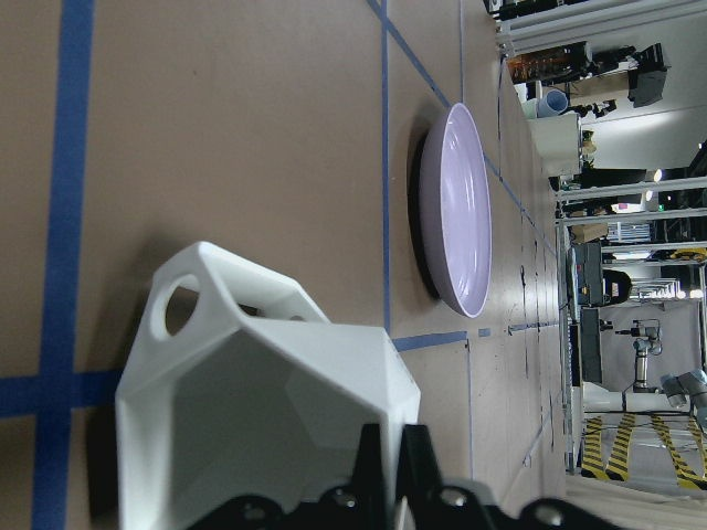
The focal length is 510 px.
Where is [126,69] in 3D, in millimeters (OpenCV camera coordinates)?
(-75, -63, 165)

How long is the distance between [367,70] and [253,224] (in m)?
0.175

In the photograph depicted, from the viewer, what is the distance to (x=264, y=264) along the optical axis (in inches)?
8.96

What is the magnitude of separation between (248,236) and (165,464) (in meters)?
0.097

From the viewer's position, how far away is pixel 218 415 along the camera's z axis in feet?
0.572

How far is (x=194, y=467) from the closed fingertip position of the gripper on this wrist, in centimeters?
6.6

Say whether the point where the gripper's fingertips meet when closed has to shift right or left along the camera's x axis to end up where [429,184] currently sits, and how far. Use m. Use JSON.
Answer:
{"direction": "right", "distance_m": 0.044}

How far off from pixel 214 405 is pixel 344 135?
0.618ft

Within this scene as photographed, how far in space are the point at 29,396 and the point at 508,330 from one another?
30.43 inches

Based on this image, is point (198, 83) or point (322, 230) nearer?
point (198, 83)

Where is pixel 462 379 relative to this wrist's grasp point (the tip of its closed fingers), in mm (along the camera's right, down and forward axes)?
(98, 63, 381)

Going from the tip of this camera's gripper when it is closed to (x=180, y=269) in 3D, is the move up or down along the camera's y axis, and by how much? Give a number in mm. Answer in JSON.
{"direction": "up", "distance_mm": 57}

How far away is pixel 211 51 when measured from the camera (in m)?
0.202

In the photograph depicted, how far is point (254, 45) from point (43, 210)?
12.9 cm

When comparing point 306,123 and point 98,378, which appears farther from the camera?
point 306,123

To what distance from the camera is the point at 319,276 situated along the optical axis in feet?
0.893

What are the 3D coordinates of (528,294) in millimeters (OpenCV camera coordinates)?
(357, 63, 1071)

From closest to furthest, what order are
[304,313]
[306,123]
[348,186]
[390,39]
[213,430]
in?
[213,430] → [304,313] → [306,123] → [348,186] → [390,39]

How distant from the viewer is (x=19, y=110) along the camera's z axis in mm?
133

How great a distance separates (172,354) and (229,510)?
5.2 cm

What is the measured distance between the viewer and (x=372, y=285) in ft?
1.102

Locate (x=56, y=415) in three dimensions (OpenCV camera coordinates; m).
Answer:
(-0.082, 0.041, 0.138)

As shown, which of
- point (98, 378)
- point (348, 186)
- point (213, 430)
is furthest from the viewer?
point (348, 186)

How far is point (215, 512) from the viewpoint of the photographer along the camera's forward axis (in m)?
0.107

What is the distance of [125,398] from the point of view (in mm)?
146

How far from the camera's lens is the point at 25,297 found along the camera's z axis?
132 mm

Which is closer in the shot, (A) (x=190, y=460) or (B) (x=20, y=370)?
(B) (x=20, y=370)
